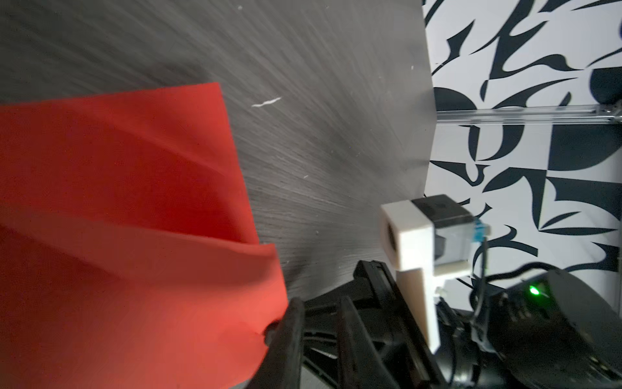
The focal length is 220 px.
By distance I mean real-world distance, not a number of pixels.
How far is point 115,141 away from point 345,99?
0.176m

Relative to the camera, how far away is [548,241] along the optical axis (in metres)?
0.576

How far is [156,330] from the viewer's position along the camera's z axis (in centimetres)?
9.5

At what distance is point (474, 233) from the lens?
0.125m

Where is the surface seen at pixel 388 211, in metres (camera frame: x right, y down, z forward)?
(0.044, 0.014, 0.134)

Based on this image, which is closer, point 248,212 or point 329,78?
point 248,212

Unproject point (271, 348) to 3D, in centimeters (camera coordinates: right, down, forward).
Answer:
(-1.4, 4.6, 6.6)

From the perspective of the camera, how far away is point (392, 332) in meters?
0.142

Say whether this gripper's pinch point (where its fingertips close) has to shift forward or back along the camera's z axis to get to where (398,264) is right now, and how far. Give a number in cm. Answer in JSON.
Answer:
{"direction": "forward", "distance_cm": 3.2}

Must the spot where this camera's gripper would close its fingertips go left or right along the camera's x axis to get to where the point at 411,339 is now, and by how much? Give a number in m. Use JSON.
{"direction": "right", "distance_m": 0.062}

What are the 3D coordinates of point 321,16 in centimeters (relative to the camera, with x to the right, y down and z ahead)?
(0.3, -12.0, 16.3)

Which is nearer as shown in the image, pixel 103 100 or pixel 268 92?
pixel 103 100

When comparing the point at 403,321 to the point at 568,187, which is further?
the point at 568,187

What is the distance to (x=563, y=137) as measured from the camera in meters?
0.604

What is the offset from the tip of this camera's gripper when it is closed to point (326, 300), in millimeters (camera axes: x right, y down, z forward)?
(7, 25, 62)

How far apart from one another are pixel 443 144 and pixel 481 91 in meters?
0.180

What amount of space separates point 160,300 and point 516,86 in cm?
82.4

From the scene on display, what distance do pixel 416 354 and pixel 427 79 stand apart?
1.827ft

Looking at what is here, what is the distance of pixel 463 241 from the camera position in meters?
0.125

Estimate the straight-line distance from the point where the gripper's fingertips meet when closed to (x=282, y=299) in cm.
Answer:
6.1

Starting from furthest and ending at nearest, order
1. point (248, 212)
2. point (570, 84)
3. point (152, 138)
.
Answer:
point (570, 84)
point (248, 212)
point (152, 138)

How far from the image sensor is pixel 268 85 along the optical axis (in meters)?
0.131

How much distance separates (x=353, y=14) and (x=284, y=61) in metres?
0.112

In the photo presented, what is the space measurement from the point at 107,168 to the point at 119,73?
0.104ft

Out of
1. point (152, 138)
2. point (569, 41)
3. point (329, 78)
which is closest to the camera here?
point (152, 138)

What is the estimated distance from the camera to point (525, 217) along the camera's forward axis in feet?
2.001

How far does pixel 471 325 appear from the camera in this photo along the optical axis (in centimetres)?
15.9
